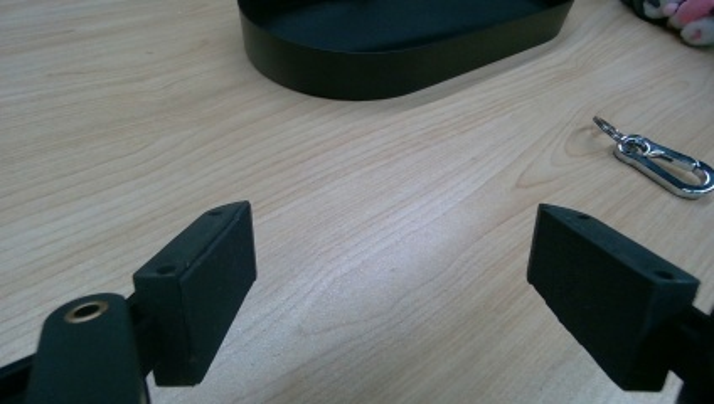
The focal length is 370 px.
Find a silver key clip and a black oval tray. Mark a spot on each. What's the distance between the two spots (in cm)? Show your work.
Silver key clip: pixel (639, 150), depth ≈ 19.9 cm
Black oval tray: pixel (337, 61), depth ≈ 20.5 cm
Difference across the image ≈ 17.4 cm
Depth difference = 20.5 - 19.9 = 0.6 cm
Straight-line distance = √(difference across the image² + depth difference²) = √(17.4² + 0.6²) = 17.4 cm
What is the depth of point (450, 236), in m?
0.161
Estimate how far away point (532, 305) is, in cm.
14.2
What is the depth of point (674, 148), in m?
0.214
